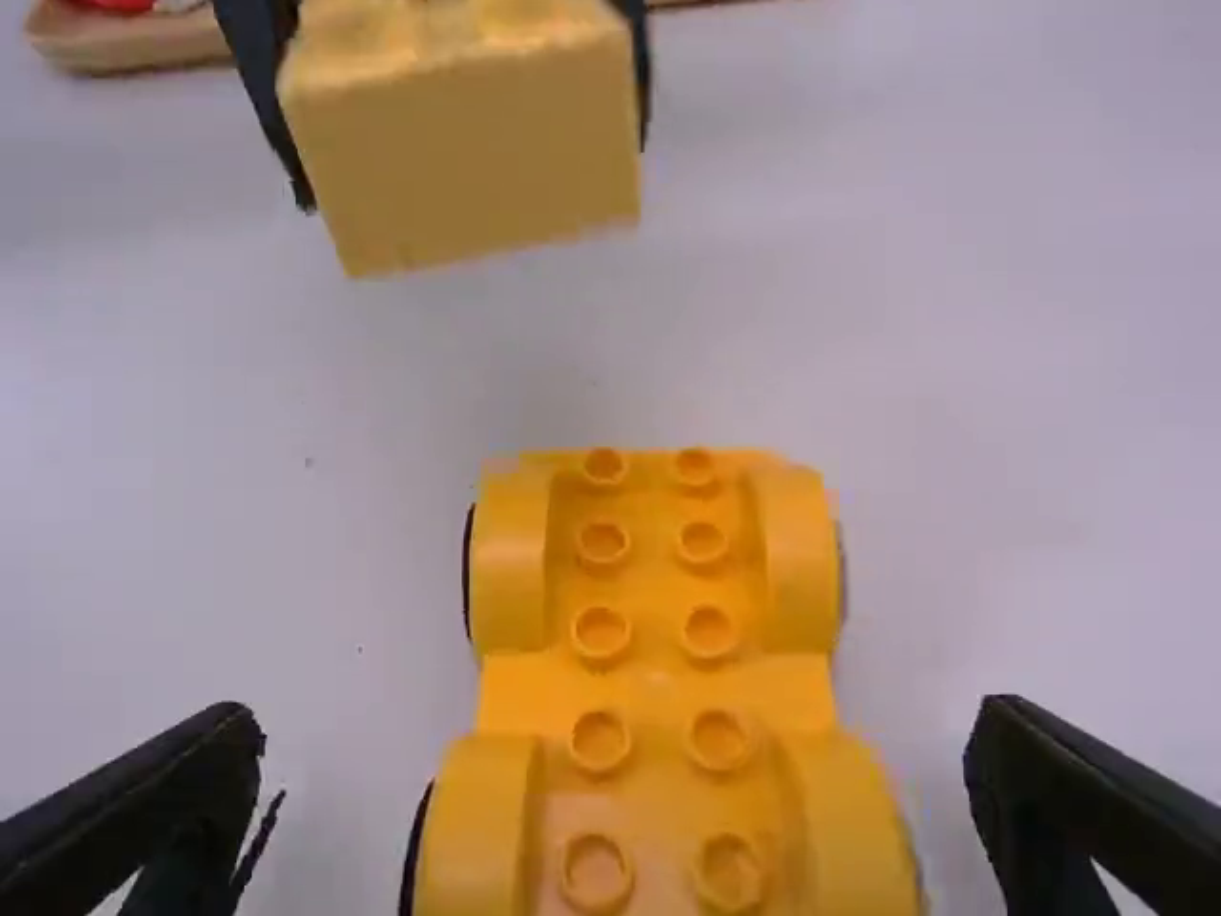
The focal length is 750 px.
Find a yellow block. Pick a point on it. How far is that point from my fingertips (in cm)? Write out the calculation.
Where the fingertips would meet: pixel (618, 741), depth ≈ 9.5 cm
Yellow block: pixel (464, 128), depth ≈ 7.0 cm
Forward = object depth - fingertip depth = 7.0 - 9.5 = -2.5 cm
Right of the fingertips ≈ -1.5 cm
Down from the fingertips ≈ -6.7 cm
Distance = √(forward² + right² + down²) = √((-2.5)² + (-1.5)² + (-6.7)²) = 7.3 cm
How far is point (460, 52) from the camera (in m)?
0.068
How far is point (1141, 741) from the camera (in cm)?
12.5
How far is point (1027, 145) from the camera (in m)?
0.265
